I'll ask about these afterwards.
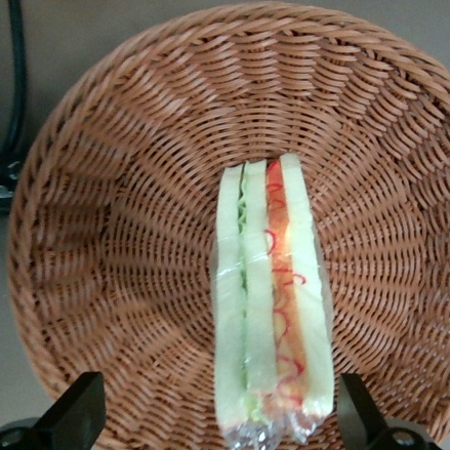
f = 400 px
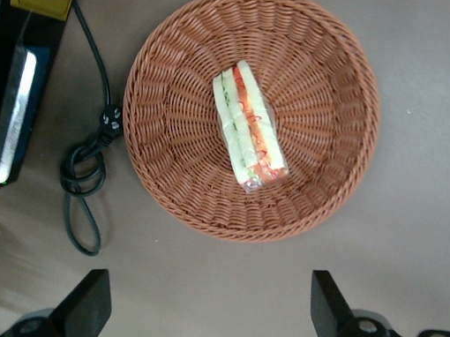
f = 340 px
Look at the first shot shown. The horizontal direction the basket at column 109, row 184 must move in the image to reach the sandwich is right.
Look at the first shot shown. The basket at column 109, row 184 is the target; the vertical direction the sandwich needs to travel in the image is up.
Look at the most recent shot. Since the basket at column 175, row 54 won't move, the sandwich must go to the left in the image to meet it.
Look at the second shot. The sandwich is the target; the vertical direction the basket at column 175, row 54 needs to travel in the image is down.
